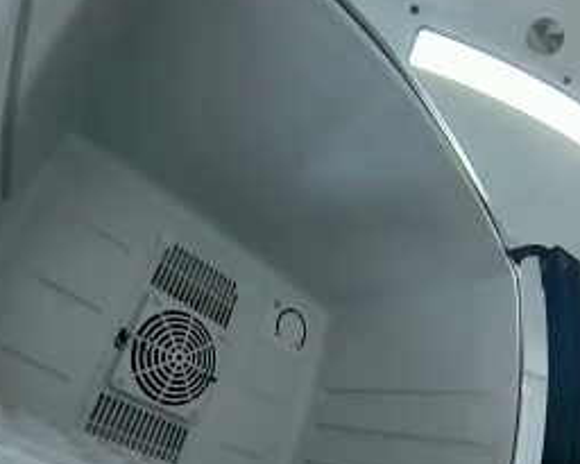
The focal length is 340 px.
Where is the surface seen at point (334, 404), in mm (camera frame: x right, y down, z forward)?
(52, 168, 324)

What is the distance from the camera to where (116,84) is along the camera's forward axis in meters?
0.219

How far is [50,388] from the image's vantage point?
0.174 meters

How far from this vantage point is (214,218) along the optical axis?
0.320 meters

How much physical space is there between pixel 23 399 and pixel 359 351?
0.312m

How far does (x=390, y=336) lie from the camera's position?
337mm

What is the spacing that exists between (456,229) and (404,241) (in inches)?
1.67

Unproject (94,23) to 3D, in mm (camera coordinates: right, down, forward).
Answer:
(-91, -116, 153)

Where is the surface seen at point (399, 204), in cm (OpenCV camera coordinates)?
(8.2, -2.1, 27.0)

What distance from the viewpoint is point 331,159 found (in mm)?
252

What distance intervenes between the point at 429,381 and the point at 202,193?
0.254 m

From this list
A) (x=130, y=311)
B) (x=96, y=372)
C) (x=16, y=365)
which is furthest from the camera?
(x=130, y=311)

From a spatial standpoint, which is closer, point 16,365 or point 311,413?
point 16,365

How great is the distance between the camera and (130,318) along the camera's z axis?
0.236 meters

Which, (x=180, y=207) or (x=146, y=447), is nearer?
(x=146, y=447)

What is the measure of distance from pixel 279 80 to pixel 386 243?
0.529ft

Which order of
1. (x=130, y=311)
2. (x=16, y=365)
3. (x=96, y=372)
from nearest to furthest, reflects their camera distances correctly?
(x=16, y=365) → (x=96, y=372) → (x=130, y=311)

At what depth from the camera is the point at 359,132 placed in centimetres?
23.1

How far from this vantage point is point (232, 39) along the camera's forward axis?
0.192 m

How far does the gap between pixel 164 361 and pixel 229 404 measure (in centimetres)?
8.1

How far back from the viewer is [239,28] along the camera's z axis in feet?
0.614

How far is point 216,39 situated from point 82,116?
0.423ft

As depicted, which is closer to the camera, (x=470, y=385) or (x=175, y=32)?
(x=175, y=32)
